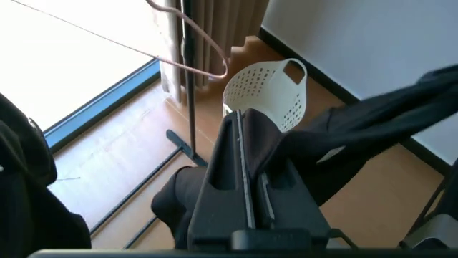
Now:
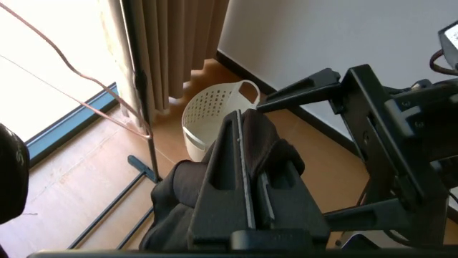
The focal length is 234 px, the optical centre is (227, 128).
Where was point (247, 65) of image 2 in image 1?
[291, 44]
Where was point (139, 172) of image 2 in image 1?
[176, 147]
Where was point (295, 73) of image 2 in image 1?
[346, 53]
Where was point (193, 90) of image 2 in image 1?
[234, 67]
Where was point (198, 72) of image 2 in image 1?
[239, 49]
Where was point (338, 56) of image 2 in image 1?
[402, 34]
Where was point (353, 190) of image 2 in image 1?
[400, 187]
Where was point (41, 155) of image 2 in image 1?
[89, 122]
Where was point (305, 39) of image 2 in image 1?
[364, 14]
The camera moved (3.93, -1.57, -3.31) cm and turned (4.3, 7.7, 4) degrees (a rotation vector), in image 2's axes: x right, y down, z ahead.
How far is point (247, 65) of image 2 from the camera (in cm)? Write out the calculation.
In image 1: (291, 44)
Lens distortion: small
Corrected for the turn = (291, 44) rotated by (-4.3, -7.7, -4) degrees = (252, 62)
Shift in x = 252 − 247 = 5 px, too small to triangulate
Depth ≈ 158.5 cm
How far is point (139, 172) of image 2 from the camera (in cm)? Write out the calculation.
In image 1: (176, 147)
Lens distortion: small
Corrected for the turn = (176, 147) rotated by (-4.3, -7.7, -4) degrees = (143, 171)
Shift in x = 143 − 139 = 4 px, too small to triangulate
Depth ≈ 123.0 cm
